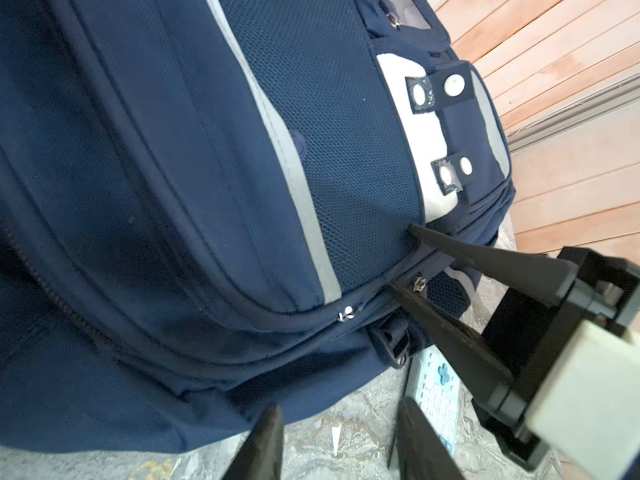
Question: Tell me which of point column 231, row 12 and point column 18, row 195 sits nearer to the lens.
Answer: point column 18, row 195

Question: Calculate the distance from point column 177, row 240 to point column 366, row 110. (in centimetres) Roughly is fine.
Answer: 13

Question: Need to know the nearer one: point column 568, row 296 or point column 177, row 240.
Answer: point column 177, row 240

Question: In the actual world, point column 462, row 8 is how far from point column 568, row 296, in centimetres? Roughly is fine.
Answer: 52

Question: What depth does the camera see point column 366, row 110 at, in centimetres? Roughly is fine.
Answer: 18

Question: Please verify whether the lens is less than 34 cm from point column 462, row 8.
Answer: No

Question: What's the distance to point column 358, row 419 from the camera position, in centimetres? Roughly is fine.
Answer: 27

